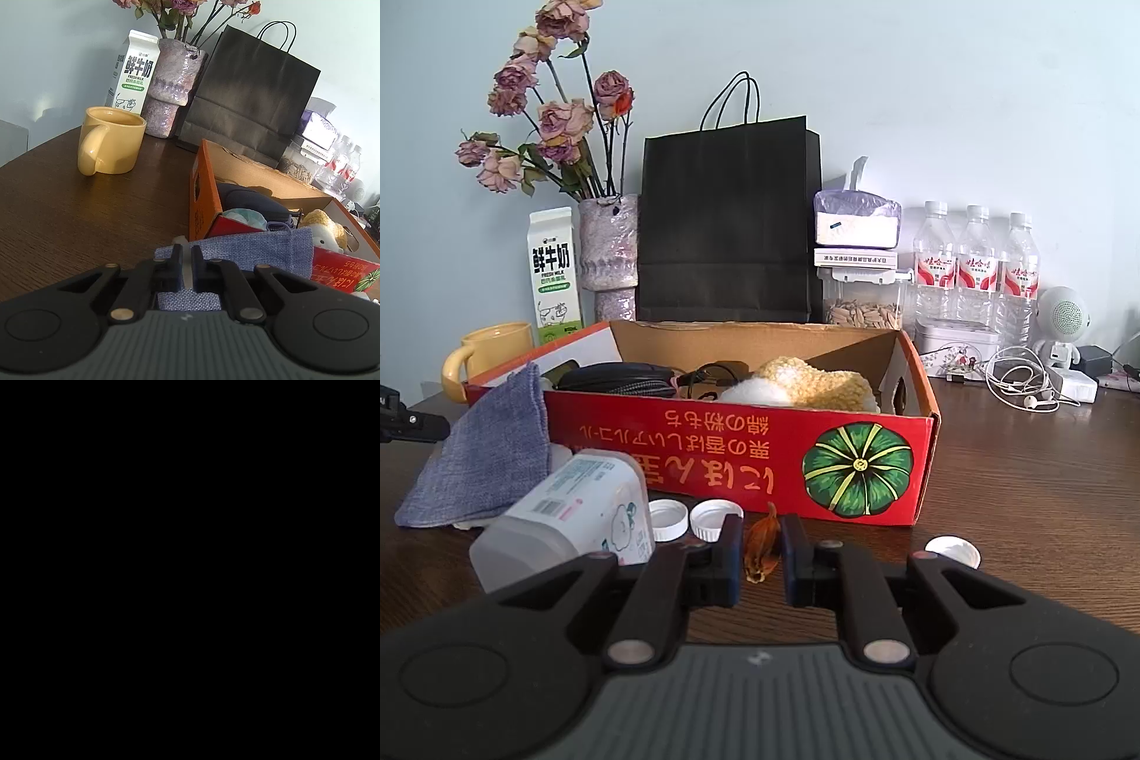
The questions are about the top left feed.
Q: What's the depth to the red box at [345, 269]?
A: 21.0 cm
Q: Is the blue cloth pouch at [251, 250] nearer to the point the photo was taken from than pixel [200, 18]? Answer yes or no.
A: yes
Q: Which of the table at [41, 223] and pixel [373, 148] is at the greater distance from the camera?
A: pixel [373, 148]
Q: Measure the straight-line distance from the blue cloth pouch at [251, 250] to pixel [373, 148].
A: 75.5 cm
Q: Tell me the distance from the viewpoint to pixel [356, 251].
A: 30.9 cm
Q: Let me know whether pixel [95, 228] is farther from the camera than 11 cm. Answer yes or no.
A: yes
